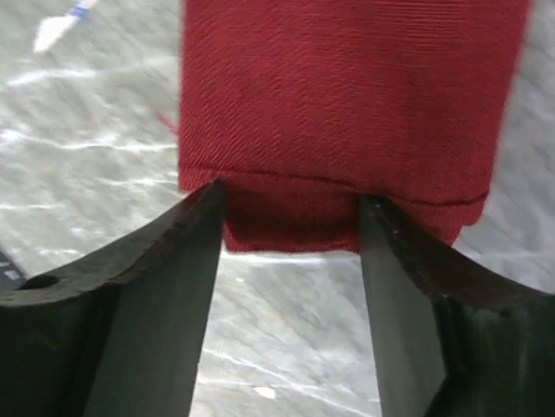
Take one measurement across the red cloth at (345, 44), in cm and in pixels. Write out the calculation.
Real size ~ 8.4 cm
Opposite edges: (184, 43), (518, 46)
Size in the image = sqrt((518 - 184)**2 + (46 - 43)**2) = 334 px
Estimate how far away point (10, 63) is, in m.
0.17
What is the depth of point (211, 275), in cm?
13.1
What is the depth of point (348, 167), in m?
0.13
